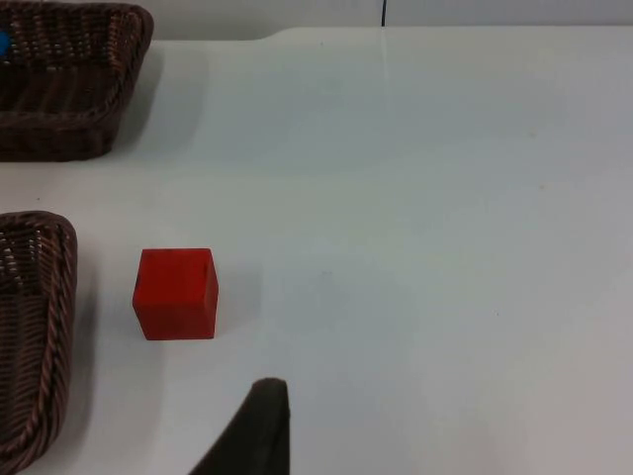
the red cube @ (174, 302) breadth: 2.4 in.
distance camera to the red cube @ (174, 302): 15.8 in.
